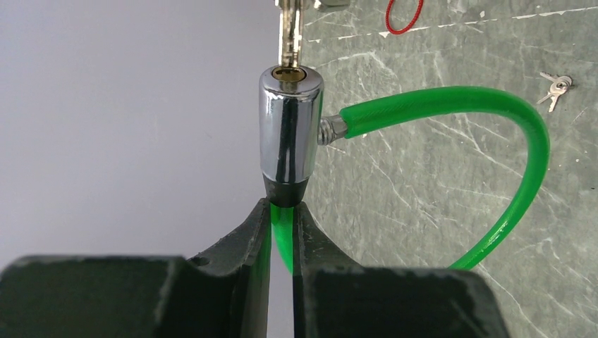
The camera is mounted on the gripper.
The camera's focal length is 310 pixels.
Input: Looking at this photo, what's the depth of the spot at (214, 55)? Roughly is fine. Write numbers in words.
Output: Sixty-six centimetres
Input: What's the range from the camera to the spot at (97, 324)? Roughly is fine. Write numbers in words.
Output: Three centimetres
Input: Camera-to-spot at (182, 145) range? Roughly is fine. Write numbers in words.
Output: Sixty-eight centimetres
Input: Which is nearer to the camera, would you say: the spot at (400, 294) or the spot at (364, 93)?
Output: The spot at (400, 294)
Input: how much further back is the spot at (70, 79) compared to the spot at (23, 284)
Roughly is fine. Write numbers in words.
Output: Fifty-two centimetres
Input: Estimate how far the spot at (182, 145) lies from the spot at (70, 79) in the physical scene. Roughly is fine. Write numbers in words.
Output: Twenty-three centimetres
